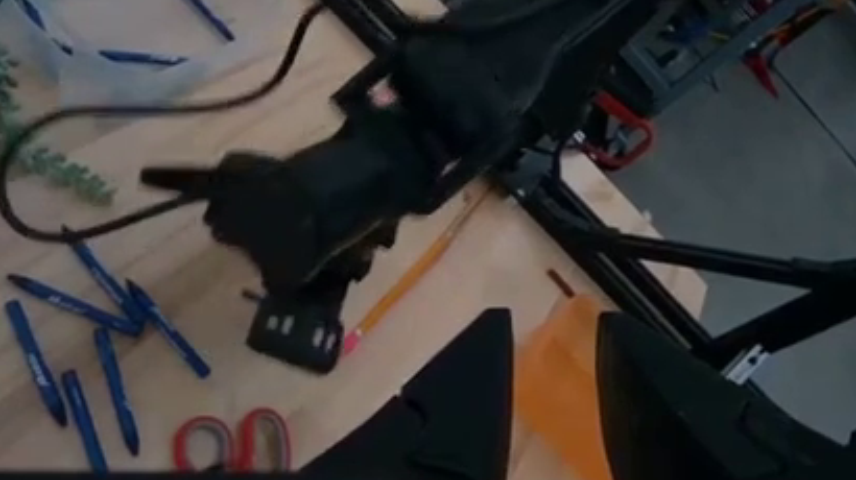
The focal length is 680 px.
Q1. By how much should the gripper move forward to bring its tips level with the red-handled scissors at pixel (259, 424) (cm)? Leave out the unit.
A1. 31.3

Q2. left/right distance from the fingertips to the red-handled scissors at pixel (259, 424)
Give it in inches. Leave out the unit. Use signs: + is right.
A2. -7.3

